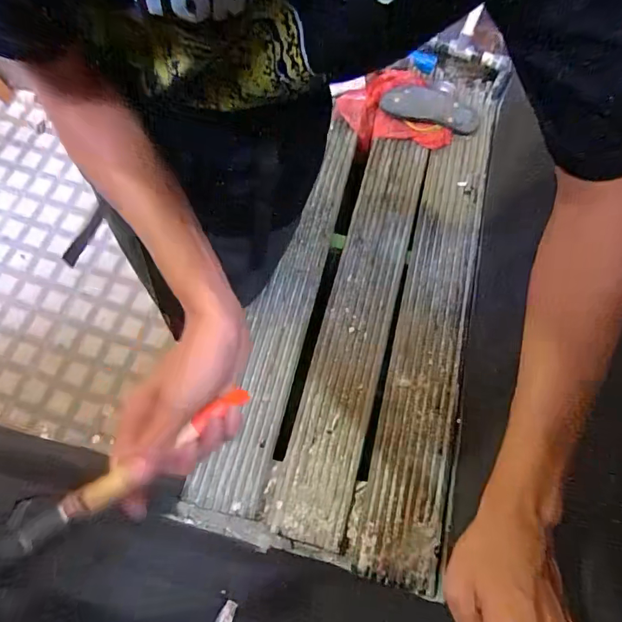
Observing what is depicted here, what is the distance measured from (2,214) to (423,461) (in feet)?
5.718

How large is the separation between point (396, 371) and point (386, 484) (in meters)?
0.209

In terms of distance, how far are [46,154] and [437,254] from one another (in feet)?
5.464

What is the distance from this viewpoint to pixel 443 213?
3.074 ft

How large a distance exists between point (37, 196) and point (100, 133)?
5.039 ft

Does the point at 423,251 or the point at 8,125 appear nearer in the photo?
the point at 423,251

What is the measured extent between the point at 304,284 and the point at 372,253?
0.553 ft

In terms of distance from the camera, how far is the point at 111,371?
1.337 m

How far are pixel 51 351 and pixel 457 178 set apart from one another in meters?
1.360

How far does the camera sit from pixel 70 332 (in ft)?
4.586

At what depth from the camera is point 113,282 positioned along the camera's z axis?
1.445 m

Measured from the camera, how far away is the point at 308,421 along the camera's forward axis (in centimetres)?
79.6

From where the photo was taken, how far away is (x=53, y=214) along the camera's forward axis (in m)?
1.558

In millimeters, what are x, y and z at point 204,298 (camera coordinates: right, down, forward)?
(-84, -10, 324)

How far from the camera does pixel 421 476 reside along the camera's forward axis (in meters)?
0.738

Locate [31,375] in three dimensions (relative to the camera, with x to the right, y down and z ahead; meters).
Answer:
(-0.915, 0.210, 1.347)

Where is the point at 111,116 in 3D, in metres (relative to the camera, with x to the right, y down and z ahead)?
(-0.176, -0.172, 0.362)

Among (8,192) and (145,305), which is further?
(8,192)

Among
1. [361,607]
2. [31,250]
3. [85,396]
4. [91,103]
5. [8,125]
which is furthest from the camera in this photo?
[8,125]

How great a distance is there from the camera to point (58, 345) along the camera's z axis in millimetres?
1383

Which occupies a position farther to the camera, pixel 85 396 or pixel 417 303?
pixel 85 396

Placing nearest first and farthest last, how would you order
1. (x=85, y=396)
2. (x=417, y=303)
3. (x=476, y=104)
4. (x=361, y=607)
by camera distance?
(x=361, y=607)
(x=417, y=303)
(x=476, y=104)
(x=85, y=396)

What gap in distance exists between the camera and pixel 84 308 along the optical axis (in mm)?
1422
